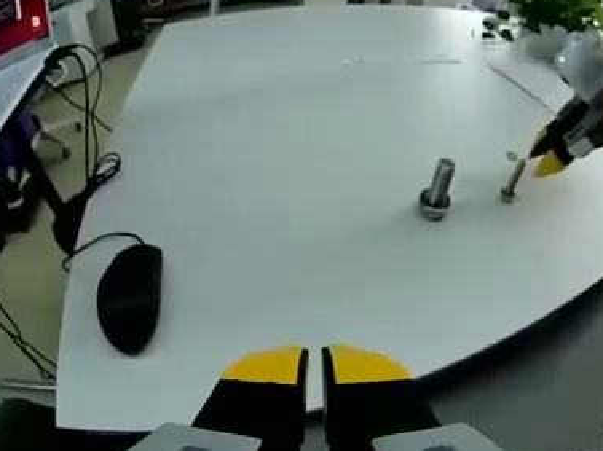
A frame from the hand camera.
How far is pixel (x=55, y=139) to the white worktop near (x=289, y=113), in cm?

About 244.4 cm, straight-line.

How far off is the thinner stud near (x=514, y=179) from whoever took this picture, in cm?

Approximately 35.6 cm.

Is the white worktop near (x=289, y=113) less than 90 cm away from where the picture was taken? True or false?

true

